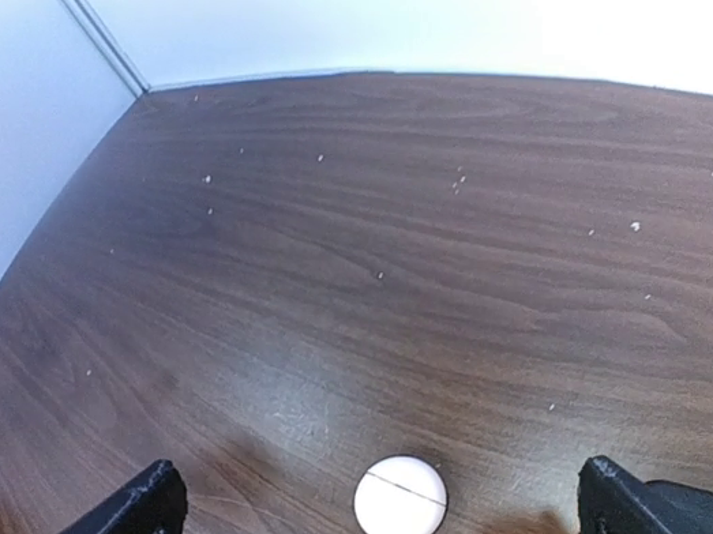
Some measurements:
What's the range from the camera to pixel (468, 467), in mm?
234 mm
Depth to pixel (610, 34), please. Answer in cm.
33.3 cm
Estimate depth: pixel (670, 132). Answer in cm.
29.7 cm
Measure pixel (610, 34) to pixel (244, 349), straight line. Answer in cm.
40.9 cm
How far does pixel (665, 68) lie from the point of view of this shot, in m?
0.326 m
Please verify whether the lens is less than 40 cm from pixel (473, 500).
Yes
